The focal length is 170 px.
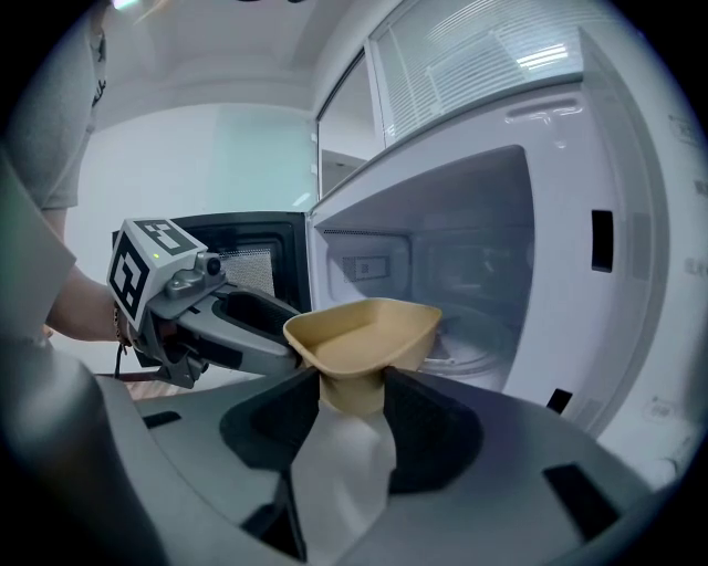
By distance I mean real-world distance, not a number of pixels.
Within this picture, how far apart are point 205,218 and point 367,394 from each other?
0.306 metres

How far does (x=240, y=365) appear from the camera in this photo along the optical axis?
10.2 centimetres

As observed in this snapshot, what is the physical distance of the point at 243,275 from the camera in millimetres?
252

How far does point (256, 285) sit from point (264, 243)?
7.4 centimetres

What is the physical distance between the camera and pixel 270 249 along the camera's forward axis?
0.870 feet

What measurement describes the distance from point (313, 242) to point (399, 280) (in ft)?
0.814

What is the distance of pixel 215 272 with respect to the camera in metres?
0.145

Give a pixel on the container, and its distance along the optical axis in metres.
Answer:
[366,335], 0.165 metres

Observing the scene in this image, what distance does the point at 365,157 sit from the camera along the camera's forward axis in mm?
1634

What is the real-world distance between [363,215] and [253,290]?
172 mm

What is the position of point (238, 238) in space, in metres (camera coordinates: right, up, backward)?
(-0.182, 0.077, -0.232)

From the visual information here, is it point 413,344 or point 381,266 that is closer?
point 413,344

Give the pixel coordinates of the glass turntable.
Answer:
(470,331)

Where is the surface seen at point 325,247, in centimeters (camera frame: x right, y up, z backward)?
(-4.9, 7.1, -29.6)

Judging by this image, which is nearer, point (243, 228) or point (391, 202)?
point (391, 202)

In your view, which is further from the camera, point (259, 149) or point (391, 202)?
point (259, 149)

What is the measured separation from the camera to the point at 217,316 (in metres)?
0.111

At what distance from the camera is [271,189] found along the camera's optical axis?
1.177 m

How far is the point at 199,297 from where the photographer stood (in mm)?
120
